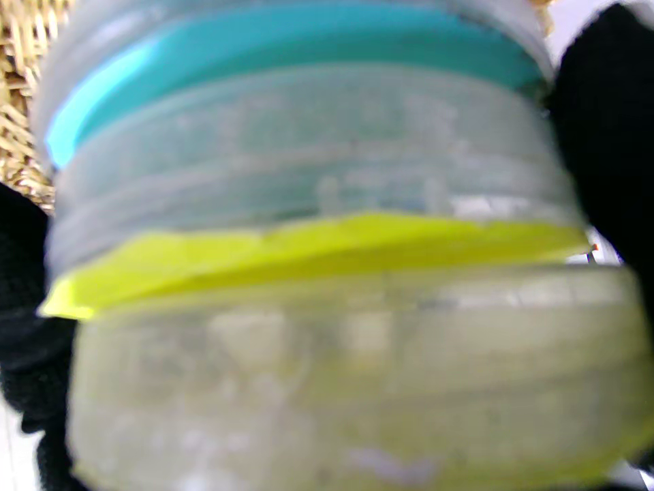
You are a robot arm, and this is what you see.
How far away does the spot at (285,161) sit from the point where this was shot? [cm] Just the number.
5.1

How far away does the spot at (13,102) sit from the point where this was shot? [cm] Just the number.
15.2

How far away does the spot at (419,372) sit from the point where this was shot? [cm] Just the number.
4.6

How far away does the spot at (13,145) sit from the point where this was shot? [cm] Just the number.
15.8

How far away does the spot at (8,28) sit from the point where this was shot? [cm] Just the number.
12.8

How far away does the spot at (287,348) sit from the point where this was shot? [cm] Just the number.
4.6

